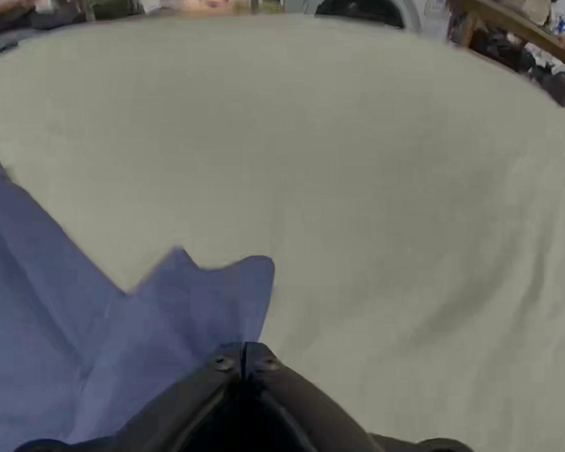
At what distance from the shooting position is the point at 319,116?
0.272 meters

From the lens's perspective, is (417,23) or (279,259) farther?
(417,23)

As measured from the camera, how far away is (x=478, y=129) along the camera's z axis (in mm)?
305

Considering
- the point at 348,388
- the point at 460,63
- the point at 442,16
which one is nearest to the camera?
the point at 348,388

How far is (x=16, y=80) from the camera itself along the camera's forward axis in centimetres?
35.1

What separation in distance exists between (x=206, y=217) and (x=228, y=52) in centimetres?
33.4

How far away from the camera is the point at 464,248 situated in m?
0.187

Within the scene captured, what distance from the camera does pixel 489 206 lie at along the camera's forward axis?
21.7 cm

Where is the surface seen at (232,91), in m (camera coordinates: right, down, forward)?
(-0.052, -0.150, 0.293)

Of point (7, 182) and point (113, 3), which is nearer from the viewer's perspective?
point (7, 182)

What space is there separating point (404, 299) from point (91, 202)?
226mm

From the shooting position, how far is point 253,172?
213mm

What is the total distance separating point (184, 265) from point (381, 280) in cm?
11.6

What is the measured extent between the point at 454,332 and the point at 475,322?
0.020m

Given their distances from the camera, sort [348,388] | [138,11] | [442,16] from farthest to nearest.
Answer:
[138,11], [442,16], [348,388]

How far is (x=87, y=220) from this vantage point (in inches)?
6.70

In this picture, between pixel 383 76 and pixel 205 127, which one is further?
pixel 383 76

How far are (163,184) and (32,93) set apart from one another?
0.373m

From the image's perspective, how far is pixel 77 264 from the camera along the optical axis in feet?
0.457

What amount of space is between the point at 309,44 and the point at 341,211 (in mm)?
390

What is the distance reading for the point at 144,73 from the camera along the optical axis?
329mm

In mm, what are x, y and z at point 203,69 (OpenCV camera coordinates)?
(-100, -209, 335)

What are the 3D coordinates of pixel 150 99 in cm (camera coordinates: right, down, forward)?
(-14.5, -14.4, 27.8)
